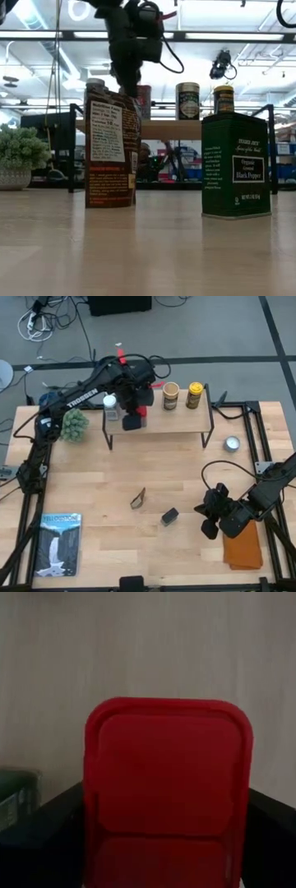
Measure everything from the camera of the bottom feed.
- up or down in the cam view to aim at the red tin at [167, 768]
- up
